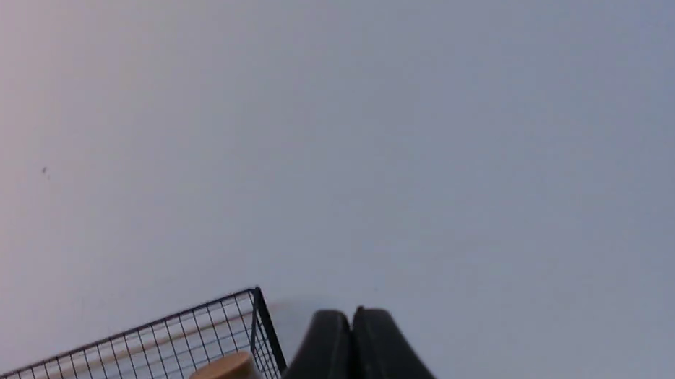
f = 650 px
distance camera pixel (95, 212)
I need it in millimetres. Reply in plain English. The depth is 585 millimeters.
How far away does pixel (139, 177) sit from the point where this was shot? I need it in millimetres. Reply in plain English. Pixel (139, 177) sits about 579 millimeters away.
Estimate the camera's range to pixel (89, 1). I need it in millimetres. Reply in plain English. The depth is 557 millimeters.
How far away does pixel (657, 197) sit from the point where this was shot? I need it in millimetres. Reply in plain English. Pixel (657, 197) sits about 569 millimeters away.
If I drew a straight line from pixel (139, 177) to pixel (58, 16), how long would it be? I need it in millimetres. Reply in plain English. Around 153 millimeters, point to point.
So how far is pixel (89, 1) from pixel (6, 18)? I need it in millimetres. Reply in plain English. About 74 millimeters, straight-line.
Need depth of pixel (310, 9) from the camera. I need it in millimetres. Reply in plain English. About 558 millimeters.
distance from camera to pixel (58, 16)? I need it in millimetres. Reply in plain English. Estimated at 559 millimeters.
